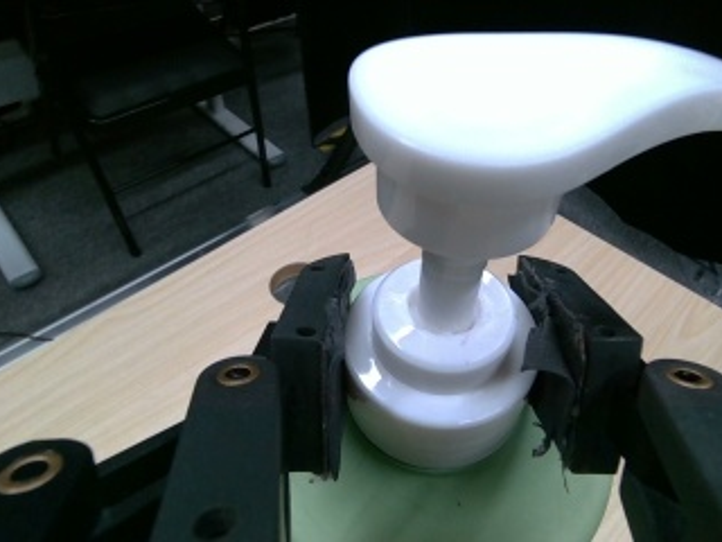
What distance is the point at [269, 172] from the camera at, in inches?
62 in

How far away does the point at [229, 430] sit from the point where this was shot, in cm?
6 cm

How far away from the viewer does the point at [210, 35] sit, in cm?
120 cm

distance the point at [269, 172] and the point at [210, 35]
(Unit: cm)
45 cm

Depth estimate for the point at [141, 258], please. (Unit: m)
1.32 m

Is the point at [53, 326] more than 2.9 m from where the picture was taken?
no

